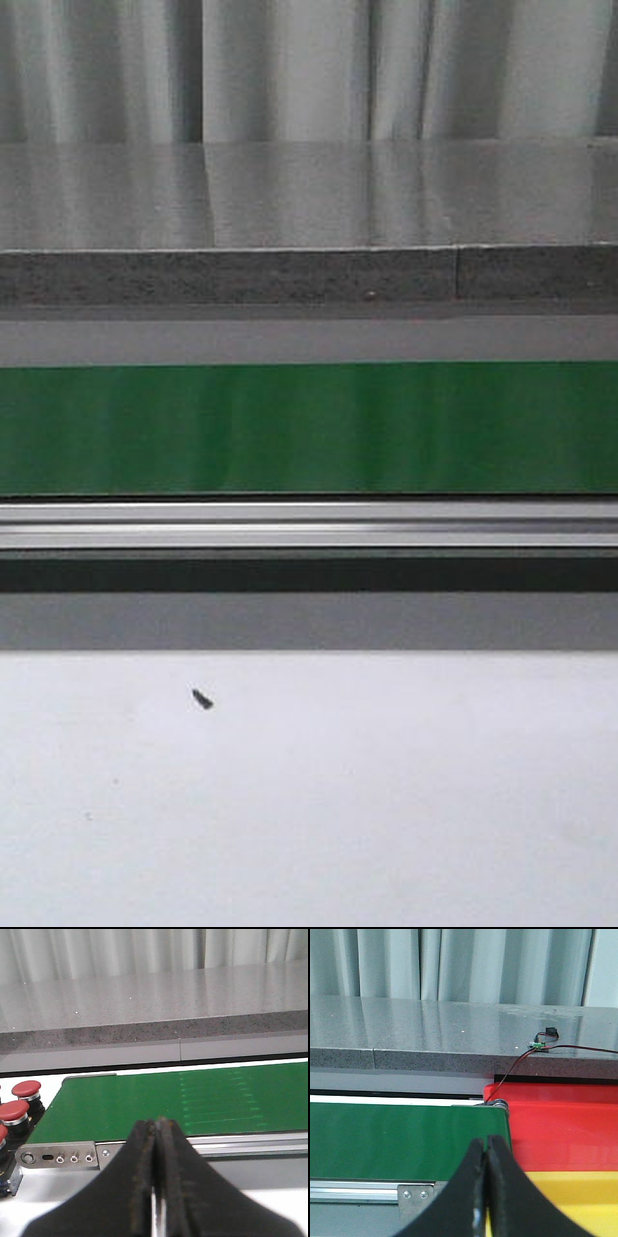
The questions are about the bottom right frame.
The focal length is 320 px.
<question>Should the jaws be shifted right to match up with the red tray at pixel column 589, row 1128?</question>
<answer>Yep</answer>
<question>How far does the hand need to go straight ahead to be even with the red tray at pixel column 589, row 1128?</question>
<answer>36.2 cm</answer>
